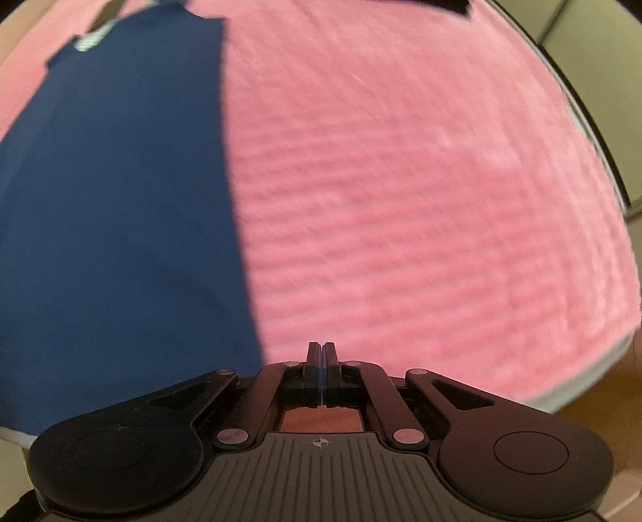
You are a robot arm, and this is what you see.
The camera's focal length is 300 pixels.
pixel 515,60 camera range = 10.5 inches
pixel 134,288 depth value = 8.3 inches
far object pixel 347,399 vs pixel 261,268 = pixel 261,268
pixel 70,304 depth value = 8.2 inches
